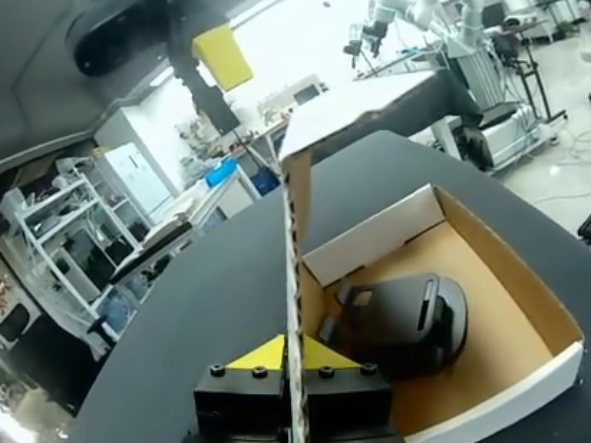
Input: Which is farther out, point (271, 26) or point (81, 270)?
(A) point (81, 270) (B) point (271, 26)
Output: B
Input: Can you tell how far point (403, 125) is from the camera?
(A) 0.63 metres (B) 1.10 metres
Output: B
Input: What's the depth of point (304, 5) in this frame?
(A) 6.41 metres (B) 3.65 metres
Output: B
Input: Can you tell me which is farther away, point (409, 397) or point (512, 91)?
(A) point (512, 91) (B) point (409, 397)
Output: A
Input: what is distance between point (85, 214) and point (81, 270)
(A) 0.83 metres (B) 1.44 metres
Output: A
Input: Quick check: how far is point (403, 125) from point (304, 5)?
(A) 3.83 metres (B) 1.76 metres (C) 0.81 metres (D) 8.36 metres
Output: A
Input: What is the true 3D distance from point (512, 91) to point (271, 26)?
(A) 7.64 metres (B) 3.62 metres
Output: B
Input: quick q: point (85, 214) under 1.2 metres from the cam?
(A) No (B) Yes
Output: A
